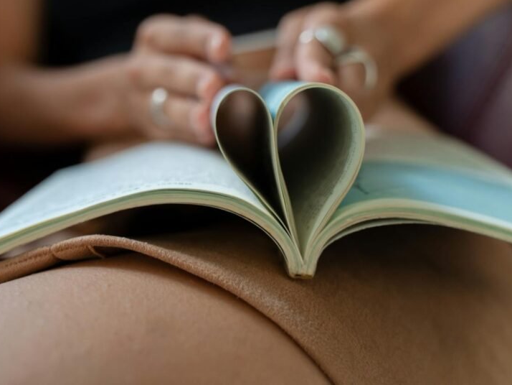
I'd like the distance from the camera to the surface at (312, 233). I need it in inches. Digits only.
14.6
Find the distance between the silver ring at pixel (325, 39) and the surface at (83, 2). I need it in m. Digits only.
0.216
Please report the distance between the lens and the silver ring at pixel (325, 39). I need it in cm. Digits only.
49.7
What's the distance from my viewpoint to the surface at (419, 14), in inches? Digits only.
22.6
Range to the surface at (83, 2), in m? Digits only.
0.656
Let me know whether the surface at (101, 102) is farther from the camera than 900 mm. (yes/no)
no
